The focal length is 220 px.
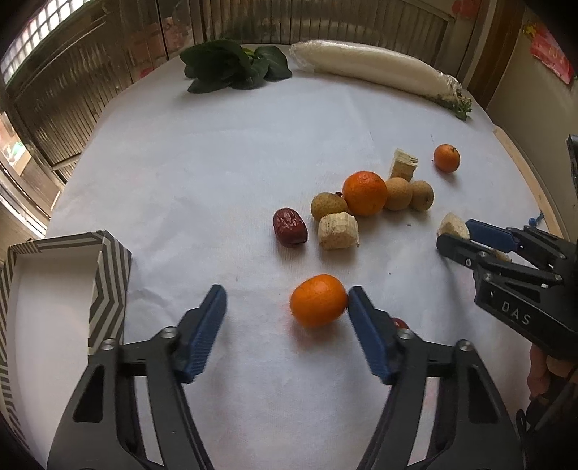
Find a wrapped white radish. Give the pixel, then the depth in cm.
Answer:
(372, 69), 26.1 cm

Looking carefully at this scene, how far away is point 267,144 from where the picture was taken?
0.201m

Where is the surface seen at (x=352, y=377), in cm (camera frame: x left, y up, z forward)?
(-4.1, -8.6, 11.2)

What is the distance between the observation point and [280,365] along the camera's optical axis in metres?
0.116

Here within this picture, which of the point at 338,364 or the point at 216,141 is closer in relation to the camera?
the point at 338,364

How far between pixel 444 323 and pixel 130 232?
25.9 cm

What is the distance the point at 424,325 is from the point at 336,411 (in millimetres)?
83

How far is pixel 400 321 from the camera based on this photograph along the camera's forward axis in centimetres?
11.5

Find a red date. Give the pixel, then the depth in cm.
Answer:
(289, 227), 14.0 cm

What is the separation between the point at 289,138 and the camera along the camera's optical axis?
8.08 inches

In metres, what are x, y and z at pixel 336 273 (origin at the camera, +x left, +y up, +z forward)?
(-0.034, -0.025, 0.144)

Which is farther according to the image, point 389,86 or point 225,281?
point 389,86

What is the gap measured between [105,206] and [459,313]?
13.04 inches

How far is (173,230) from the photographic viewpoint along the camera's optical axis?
15.6 centimetres

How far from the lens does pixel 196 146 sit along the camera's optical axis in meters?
0.201

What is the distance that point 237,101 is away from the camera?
24.3 centimetres

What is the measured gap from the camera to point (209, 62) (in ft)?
0.795

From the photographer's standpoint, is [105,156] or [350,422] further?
[105,156]

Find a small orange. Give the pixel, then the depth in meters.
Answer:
[318, 304], 0.107 meters

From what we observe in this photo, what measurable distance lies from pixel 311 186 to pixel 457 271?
14.5cm

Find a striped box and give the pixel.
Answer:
[54,289]
